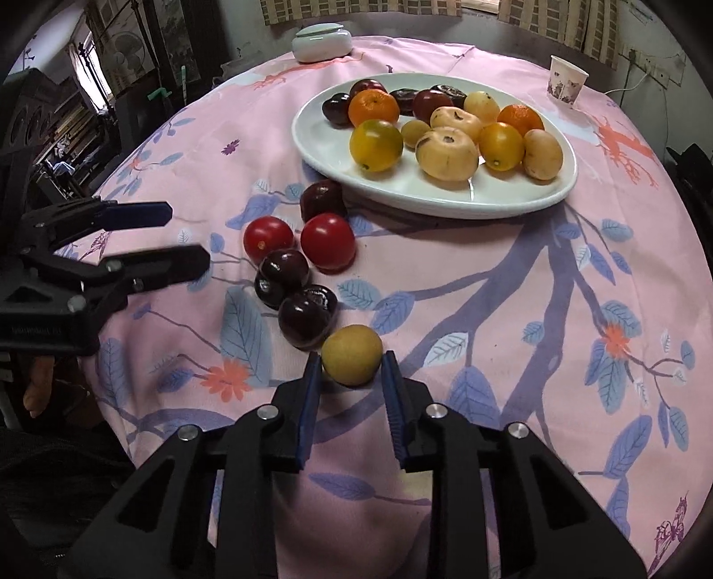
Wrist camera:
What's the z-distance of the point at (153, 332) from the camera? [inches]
approximately 5.6 inches
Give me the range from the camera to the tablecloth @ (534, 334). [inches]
approximately 4.9 inches
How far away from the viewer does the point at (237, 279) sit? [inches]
approximately 6.5 inches
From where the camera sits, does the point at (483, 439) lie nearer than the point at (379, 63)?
yep
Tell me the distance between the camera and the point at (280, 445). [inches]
approximately 2.7 inches
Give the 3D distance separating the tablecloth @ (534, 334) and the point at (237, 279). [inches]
approximately 7.1 inches
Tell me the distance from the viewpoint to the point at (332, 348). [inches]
approximately 4.6 inches
